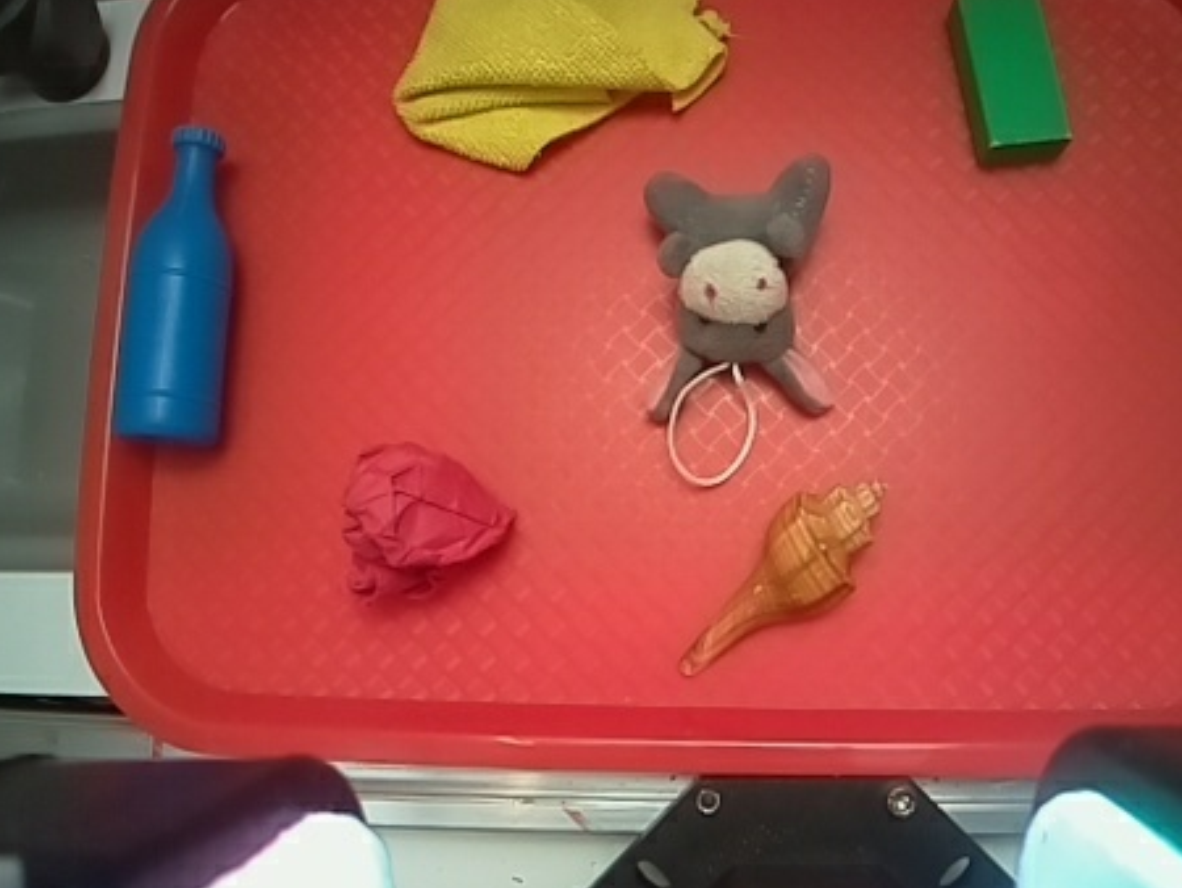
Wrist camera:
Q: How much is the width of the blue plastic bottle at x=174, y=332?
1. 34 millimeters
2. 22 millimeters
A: 1.
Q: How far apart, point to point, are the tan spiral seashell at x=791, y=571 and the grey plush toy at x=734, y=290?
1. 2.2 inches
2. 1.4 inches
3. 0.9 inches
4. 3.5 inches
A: 4.
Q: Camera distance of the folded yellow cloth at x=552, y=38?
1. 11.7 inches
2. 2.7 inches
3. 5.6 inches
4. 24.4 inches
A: 1.
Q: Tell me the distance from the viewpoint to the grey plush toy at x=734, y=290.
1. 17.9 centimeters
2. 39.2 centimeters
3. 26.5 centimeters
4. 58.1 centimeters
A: 3.
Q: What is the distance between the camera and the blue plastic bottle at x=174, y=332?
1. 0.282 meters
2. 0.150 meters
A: 1.
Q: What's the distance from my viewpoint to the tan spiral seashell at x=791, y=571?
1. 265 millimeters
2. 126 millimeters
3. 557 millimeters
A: 1.
